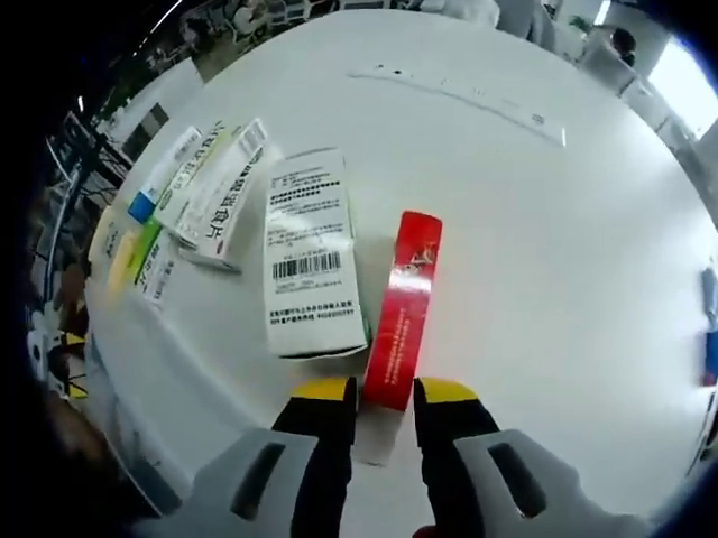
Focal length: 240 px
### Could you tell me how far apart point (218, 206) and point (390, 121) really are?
18.3 cm

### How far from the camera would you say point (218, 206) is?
15.1 cm

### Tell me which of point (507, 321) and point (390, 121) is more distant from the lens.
point (390, 121)

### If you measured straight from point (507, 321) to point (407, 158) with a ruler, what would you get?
15.8 cm

